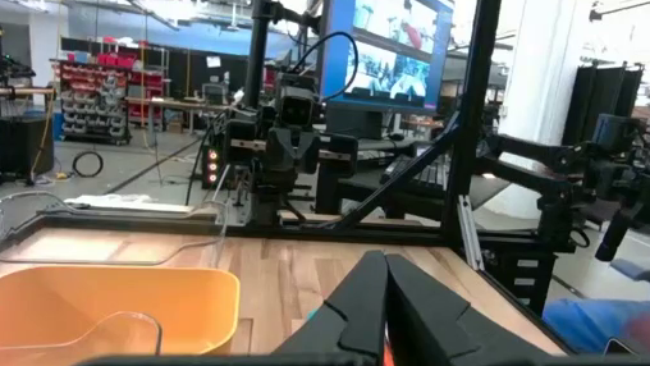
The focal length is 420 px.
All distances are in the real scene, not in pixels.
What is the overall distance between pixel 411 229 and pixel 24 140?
11.775ft

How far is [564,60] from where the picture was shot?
3.300m

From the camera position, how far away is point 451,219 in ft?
2.641

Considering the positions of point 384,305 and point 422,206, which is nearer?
point 384,305

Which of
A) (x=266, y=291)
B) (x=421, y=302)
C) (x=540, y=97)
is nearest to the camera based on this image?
(x=421, y=302)

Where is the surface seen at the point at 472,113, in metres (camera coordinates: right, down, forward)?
(0.269, -0.126, 0.741)

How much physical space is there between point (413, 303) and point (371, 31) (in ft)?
3.711

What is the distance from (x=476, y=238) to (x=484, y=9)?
1.314 ft

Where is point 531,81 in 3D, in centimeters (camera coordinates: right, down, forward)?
(171.1, -84.0, 335.1)

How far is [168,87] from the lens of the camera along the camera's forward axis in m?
4.602

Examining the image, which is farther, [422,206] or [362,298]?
[422,206]

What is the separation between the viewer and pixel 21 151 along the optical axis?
11.013 feet

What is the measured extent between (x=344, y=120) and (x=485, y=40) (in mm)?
582

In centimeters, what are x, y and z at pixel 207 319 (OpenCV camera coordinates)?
(-11.6, 13.6, 41.2)

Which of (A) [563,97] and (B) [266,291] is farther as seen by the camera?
(A) [563,97]

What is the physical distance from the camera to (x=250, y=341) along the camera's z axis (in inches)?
17.96

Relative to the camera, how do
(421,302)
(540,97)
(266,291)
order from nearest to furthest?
(421,302) < (266,291) < (540,97)

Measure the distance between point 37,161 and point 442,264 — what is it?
380.0cm

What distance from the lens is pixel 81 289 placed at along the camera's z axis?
0.397 m

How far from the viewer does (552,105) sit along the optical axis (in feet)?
10.965

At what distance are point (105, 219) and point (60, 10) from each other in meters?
4.710

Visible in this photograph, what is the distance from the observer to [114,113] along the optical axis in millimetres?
4348

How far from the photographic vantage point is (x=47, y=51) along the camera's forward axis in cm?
446.9
